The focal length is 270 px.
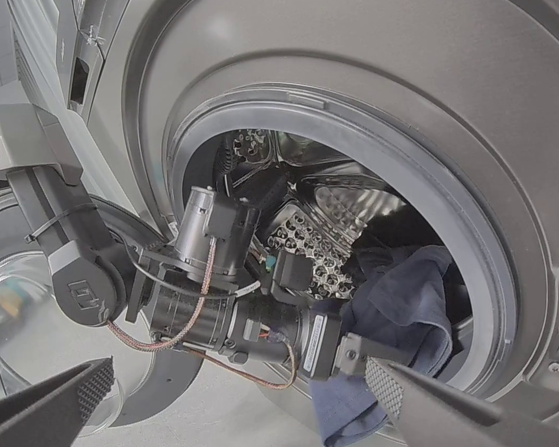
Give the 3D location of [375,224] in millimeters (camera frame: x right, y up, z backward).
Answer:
(195, -3, -548)

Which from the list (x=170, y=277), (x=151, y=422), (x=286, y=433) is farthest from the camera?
(x=151, y=422)

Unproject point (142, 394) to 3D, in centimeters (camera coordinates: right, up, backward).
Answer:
(-22.6, -30.0, -38.5)

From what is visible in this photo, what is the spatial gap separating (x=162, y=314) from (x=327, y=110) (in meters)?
0.178

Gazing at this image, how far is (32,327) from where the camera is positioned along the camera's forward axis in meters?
0.296

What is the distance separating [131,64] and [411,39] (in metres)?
0.200

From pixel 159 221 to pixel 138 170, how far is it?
3.34 inches

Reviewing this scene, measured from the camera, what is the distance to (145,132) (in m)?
0.246

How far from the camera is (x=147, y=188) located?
324mm

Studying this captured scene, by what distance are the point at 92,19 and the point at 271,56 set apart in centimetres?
17.6

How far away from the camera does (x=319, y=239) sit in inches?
22.62

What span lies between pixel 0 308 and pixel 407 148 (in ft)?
1.712

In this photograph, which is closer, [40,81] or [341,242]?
[341,242]

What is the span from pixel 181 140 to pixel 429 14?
0.186m

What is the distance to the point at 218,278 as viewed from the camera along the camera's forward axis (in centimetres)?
19.7

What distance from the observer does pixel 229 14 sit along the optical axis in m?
0.115

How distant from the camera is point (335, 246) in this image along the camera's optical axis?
0.568 meters

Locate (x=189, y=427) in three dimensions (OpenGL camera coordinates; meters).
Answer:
(-0.224, -0.560, -0.607)

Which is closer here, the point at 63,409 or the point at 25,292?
the point at 63,409

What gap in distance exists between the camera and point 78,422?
0.200ft

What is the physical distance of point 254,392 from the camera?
0.660 meters

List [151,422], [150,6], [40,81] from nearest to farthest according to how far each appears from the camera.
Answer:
[150,6]
[151,422]
[40,81]

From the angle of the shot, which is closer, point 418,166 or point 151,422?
point 418,166
